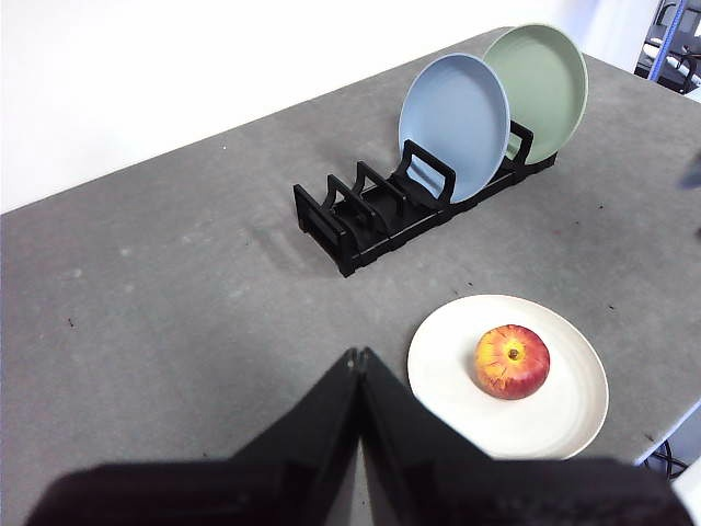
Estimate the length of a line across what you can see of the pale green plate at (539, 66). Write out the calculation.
True span ≈ 18.0 cm
Edge pixels: (520, 27), (567, 139)
Apparent span = √((567 − 520)² + (139 − 27)²) = 121 px
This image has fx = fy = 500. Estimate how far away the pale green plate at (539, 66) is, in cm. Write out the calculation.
Distance from the camera = focal length × true span ÷ apparent span = 500 × 18.0 ÷ 121 = 74.4 cm
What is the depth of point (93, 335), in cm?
59.5
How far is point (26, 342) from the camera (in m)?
0.592
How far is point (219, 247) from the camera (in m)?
0.691
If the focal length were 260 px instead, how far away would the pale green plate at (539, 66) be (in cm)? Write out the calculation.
Distance from the camera = focal length × true span ÷ apparent span = 260 × 18.0 ÷ 121 = 38.7 cm
